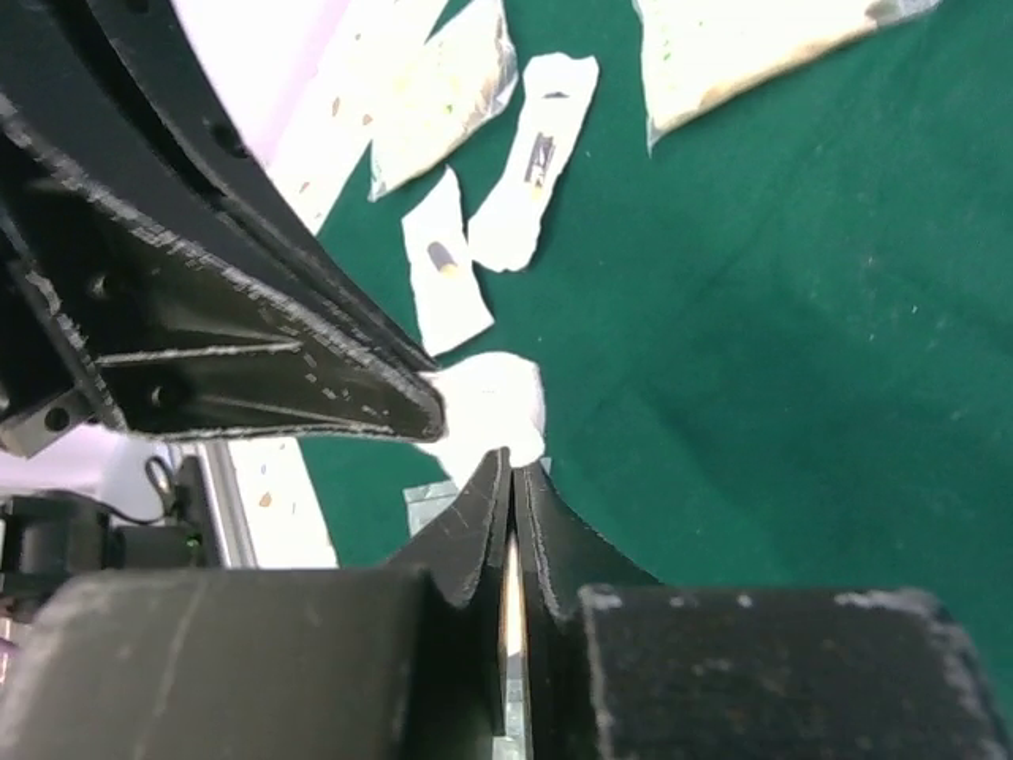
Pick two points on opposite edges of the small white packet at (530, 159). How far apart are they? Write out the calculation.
Real size ≈ 11.5 cm
Edges: (491, 269), (568, 57)
Size in the image = √((568 − 491)² + (269 − 57)²) = 226 px
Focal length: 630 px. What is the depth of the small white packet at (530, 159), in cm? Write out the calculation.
Distance = focal length × real size ÷ size in the image = 630 × 11.5 ÷ 226 = 32.1 cm
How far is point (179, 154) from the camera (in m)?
0.134
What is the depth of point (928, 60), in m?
0.202
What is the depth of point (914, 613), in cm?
3.3
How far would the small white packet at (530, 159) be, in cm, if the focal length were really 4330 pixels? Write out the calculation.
Distance = focal length × real size ÷ size in the image = 4330 × 11.5 ÷ 226 = 220.3 cm
